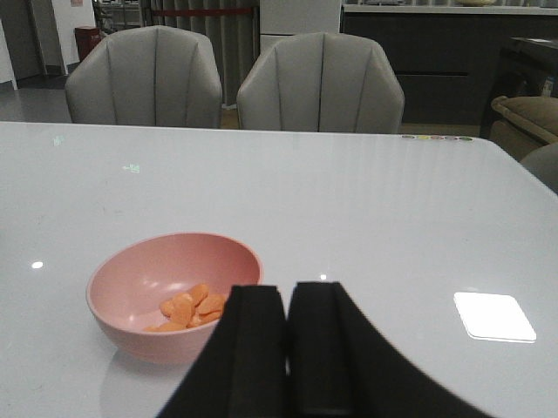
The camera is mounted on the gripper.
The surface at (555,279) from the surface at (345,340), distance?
45.2 cm
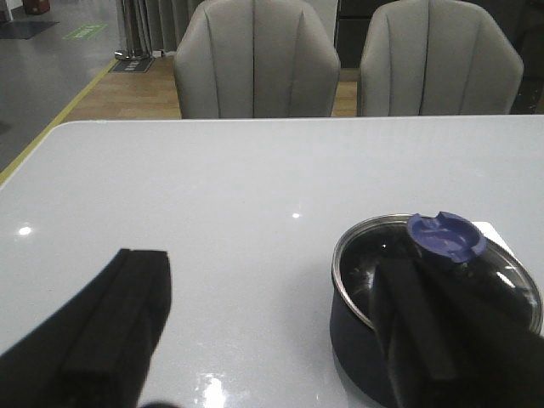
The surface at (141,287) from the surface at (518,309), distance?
34.2 cm
